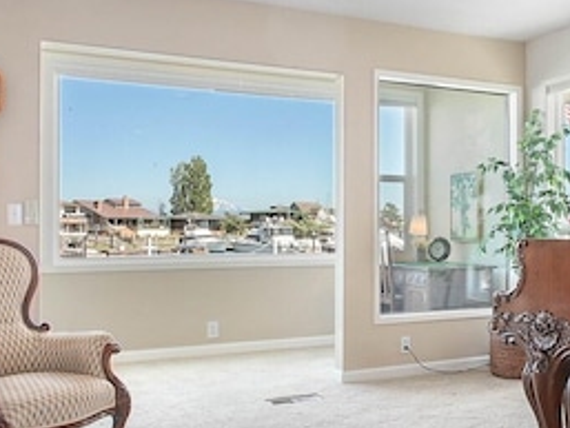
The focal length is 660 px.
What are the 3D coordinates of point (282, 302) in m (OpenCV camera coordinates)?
(0.01, 0.80, 5.91)

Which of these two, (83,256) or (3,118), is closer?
(3,118)

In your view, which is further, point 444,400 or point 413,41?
point 413,41

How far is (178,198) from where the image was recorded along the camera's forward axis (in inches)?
228

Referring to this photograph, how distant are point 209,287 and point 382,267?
164 cm

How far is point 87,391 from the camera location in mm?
2993

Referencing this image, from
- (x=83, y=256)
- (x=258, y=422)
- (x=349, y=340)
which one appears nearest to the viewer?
(x=258, y=422)

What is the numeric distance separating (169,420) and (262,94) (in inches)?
126

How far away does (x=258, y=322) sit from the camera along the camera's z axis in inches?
229

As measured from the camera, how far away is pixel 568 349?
2.36m

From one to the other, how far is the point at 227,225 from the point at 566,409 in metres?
3.61

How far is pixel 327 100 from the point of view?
620 cm

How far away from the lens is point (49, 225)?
5332 mm

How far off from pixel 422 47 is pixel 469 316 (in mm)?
2027

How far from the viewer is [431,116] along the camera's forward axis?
16.5 feet

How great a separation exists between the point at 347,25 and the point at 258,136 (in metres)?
1.64

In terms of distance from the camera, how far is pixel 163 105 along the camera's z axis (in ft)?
18.8

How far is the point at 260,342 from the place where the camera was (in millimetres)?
5804

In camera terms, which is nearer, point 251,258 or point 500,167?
point 500,167

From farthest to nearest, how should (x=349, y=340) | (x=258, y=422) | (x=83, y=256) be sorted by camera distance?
(x=83, y=256), (x=349, y=340), (x=258, y=422)

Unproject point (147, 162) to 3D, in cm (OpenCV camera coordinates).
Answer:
(-111, -41, 571)

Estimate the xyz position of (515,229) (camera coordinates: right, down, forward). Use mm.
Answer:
(1658, 114, 4565)

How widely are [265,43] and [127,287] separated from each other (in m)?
2.29
